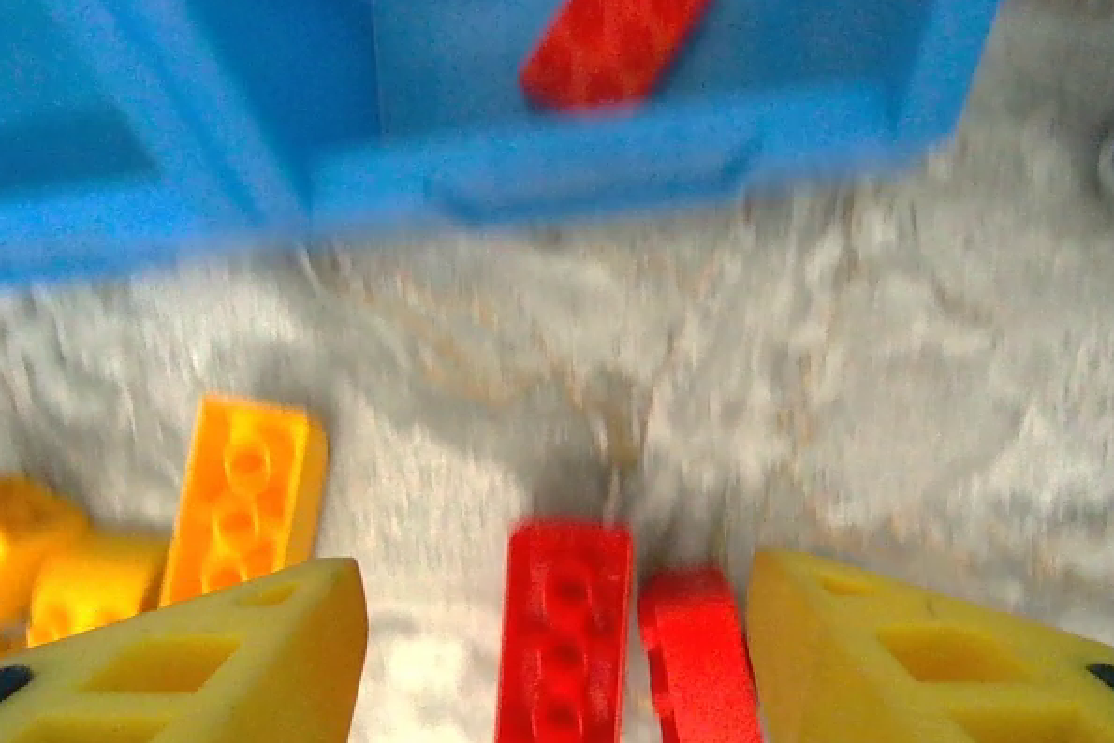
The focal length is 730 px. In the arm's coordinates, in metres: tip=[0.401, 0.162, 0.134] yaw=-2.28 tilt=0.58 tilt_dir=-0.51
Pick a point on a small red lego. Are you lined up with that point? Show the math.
Small red lego: pixel (570, 566)
Spot straight below the gripper: (608, 490)
Error right in the picture ≈ -0.009 m
Error up in the picture ≈ -0.017 m
Picture right, in the arm's axes = (cos(yaw), sin(yaw)) = (cos(-2.28), sin(-2.28)) = (-0.651, -0.759)
Picture up, in the arm's axes = (-sin(yaw), cos(yaw)) = (0.759, -0.651)
Move = error right × picture right + error up × picture up = -0.009 × (-0.651, -0.759) + (-0.017) × (0.759, -0.651) = (-0.007, 0.018) m
New position = tip + move = (0.401, 0.162) + (-0.007, 0.018) = (0.394, 0.180) m
Distance to move = √((-0.007)² + 0.018²) = 0.019 m
Lined up (within 0.02 m)? 0.019 < 0.02, so yes
